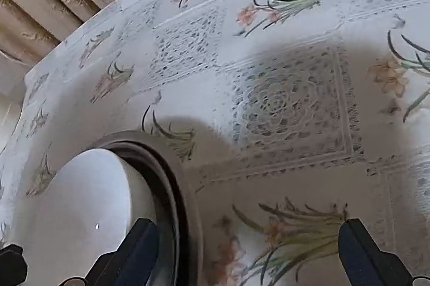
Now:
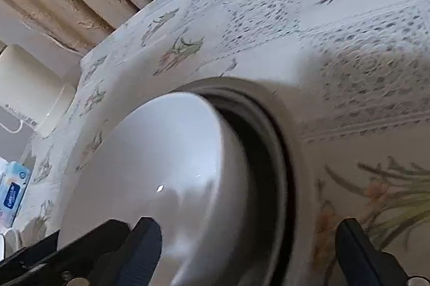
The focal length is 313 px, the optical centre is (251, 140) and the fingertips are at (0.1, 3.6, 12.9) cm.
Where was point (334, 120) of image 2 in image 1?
[240, 161]
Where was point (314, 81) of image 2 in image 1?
[226, 121]
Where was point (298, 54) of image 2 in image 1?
[213, 92]
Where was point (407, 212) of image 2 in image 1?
[299, 249]
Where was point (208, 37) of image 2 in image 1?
[138, 65]
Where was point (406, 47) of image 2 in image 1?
[310, 87]
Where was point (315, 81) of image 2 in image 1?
[227, 121]
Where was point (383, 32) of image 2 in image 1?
[291, 70]
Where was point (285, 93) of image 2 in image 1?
[200, 132]
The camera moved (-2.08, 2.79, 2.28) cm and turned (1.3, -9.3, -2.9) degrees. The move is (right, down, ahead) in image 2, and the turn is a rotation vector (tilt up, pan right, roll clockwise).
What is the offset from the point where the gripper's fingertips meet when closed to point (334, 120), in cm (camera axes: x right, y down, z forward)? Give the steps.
Same point in image 1: (240, 161)
Lens distortion: small
Corrected for the turn = (240, 161) rotated by (-1.3, 9.3, 2.9) degrees = (290, 169)
Shift in y = 169 - 120 = 49 px
Pixels from centre = 169 - 140 = 29 px
Depth = (focal length * move down - pixels from centre * move ahead) / shift = (313 * 2.79 - 29 * 2.28) / 49 = (873.27 - 66.12) / 49 = 807.15 / 49 = 16.5 cm
Right of the camera = (x - centre x) * depth / focal length = (334 - 251) * 16.5 / 313 = 4.4 cm
Down from the camera = (y - centre y) * depth / focal length = (120 - 140) * 16.5 / 313 = -1.1 cm
Offset = (right, down, depth) - fingertips = (4.4, -1.1, 16.5) - (0.1, 3.6, 12.9) = (4.3, -4.7, 3.6) cm
Between the fingers? no
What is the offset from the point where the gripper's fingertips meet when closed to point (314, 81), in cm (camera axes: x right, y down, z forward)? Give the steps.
Same point in image 1: (226, 121)
Lens distortion: small
Corrected for the turn = (226, 121) rotated by (-1.3, 9.3, 2.9) degrees = (278, 128)
Shift in y = 128 - 81 = 47 px
Pixels from centre = 128 - 140 = -12 px
Depth = (focal length * move down - pixels from centre * move ahead) / shift = (313 * 2.79 - (-12) * 2.28) / 47 = (873.27 - (-27.36)) / 47 = 900.63 / 47 = 19.2 cm
Right of the camera ~ 4.0 cm
Down from the camera ~ -3.7 cm
Offset = (right, down, depth) - fingertips = (4.0, -3.7, 19.2) - (0.1, 3.6, 12.9) = (3.9, -7.3, 6.3) cm
Between the fingers? no
